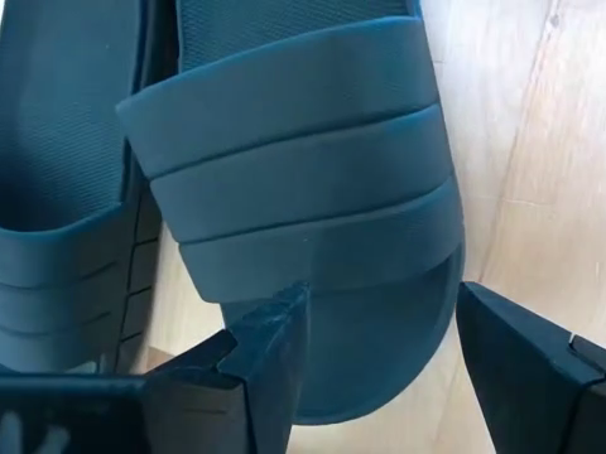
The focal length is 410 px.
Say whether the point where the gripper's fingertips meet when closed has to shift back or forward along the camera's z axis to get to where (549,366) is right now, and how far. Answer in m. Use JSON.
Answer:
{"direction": "back", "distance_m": 0.046}

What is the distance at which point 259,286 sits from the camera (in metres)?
0.126

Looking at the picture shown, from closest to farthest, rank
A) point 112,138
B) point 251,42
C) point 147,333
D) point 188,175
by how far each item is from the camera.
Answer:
1. point 188,175
2. point 251,42
3. point 112,138
4. point 147,333

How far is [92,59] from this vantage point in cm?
18.1

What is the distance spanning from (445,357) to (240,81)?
0.408 feet

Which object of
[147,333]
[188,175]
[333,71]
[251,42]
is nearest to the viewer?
[333,71]

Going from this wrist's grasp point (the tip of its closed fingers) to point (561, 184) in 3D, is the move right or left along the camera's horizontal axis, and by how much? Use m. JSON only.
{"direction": "right", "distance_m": 0.068}

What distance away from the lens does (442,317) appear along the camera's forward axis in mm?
129

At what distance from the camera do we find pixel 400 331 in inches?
5.17

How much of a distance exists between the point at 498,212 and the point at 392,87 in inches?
2.83

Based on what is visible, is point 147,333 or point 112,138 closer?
point 112,138

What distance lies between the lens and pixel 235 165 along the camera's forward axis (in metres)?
0.111

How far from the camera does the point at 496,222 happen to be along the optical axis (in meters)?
0.143

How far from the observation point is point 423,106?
10.5cm

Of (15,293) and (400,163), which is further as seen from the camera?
(15,293)

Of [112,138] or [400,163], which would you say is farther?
[112,138]

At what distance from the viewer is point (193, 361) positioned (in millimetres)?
65

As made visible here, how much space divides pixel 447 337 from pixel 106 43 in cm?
18.3

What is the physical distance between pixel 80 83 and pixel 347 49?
140mm

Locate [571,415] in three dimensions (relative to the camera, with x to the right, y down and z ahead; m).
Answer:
(0.040, 0.028, 0.056)

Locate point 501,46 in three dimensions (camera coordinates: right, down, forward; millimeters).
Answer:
(70, -64, 137)

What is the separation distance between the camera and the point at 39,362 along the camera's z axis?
0.573 ft

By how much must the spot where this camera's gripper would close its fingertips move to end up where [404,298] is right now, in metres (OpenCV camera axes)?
(0.011, 0.003, 0.022)

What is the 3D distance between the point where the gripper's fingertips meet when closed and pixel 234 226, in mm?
48

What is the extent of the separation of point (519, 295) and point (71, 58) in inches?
8.20

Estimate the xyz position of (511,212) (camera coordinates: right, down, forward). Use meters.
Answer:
(0.076, -0.005, 0.141)

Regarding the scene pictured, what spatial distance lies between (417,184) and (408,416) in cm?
10.6
